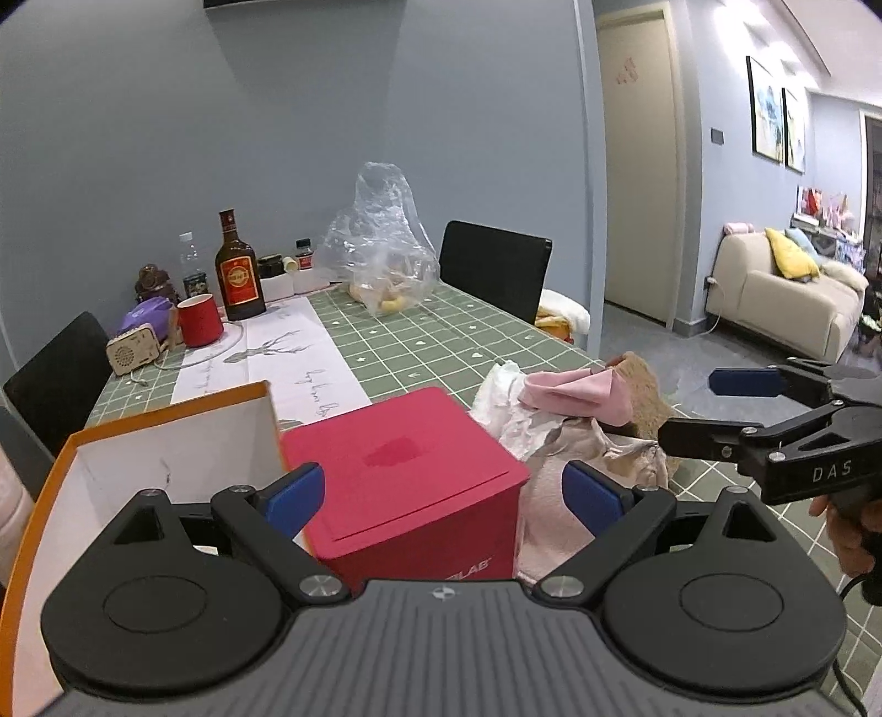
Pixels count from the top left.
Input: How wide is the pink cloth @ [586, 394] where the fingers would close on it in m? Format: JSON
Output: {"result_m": 0.039}
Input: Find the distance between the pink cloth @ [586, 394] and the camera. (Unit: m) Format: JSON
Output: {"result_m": 0.310}
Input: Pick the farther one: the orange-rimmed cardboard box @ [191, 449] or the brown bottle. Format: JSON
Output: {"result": "brown bottle"}
